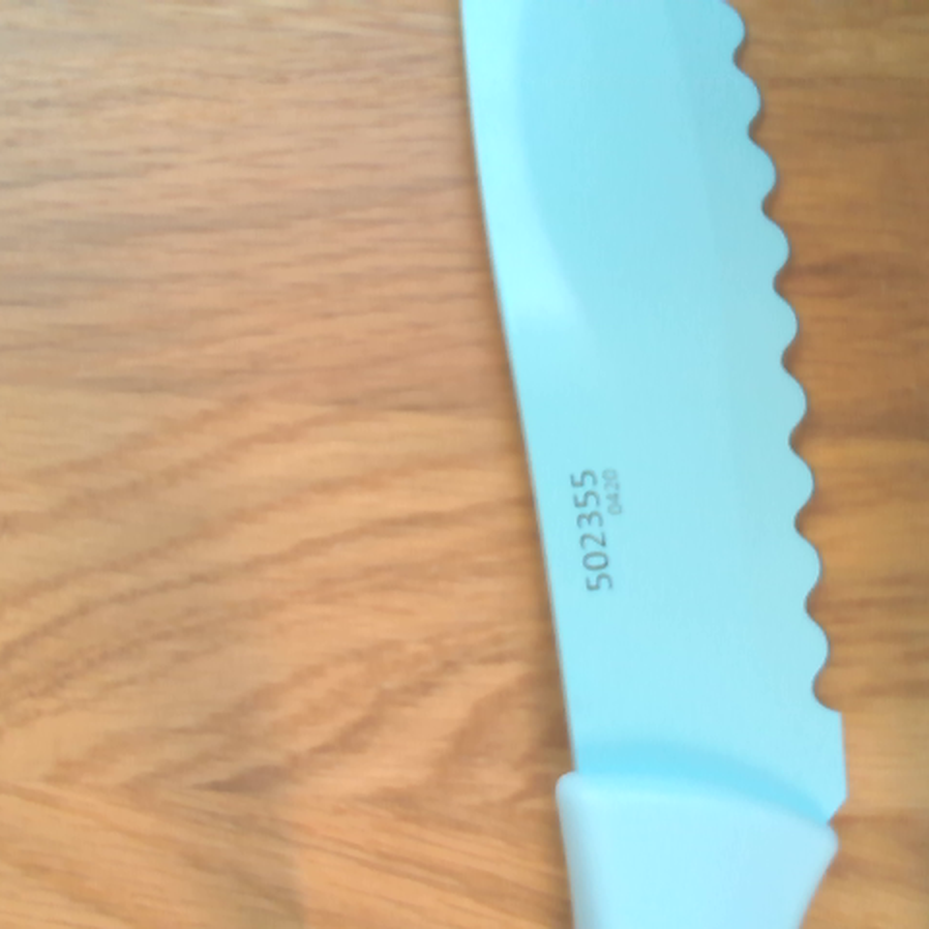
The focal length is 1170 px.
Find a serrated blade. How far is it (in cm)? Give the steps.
Pixel: (639, 252)
Opposite edges: (526, 430), (797, 389)
Size in the image = √((797 − 526)² + (430 − 389)²) = 274 px
Actual size ≈ 3.4 cm
Depth = focal length × actual size ÷ size in the image = 1170 × 3.4 ÷ 274 = 14.5 cm
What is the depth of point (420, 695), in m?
0.143
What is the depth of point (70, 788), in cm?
14.1
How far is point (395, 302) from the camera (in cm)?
14.7
